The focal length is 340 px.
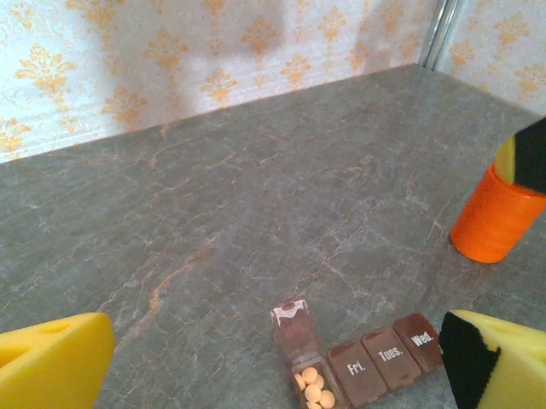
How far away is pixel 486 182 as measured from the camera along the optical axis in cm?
28.5

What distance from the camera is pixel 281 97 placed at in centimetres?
57.2

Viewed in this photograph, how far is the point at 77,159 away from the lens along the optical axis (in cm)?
42.2

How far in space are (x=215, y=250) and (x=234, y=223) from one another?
0.127 ft

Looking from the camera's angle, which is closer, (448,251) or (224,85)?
(448,251)

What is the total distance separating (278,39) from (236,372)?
47.3cm

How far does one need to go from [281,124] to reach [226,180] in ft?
0.49

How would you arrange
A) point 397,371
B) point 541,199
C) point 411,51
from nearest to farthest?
point 397,371 → point 541,199 → point 411,51

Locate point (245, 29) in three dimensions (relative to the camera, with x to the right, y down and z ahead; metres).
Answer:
(-0.034, -0.255, 0.482)

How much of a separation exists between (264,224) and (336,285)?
98mm

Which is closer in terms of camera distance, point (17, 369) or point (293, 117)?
point (17, 369)

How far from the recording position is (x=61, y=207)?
0.36m

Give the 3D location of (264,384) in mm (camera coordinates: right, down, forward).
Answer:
(-3, 128, 238)

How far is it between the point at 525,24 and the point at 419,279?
552mm

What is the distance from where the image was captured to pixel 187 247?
32.6 cm

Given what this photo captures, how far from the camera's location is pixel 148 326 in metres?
0.27

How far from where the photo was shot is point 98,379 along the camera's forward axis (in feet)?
0.29

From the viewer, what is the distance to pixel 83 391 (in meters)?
0.08

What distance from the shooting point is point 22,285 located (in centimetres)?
28.9

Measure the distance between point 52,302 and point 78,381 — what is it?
9.64 inches

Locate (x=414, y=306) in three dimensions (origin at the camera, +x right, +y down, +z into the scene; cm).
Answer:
(12.6, 8.7, 28.9)

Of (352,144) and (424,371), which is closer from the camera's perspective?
(424,371)

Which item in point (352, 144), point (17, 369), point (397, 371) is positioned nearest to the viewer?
point (17, 369)
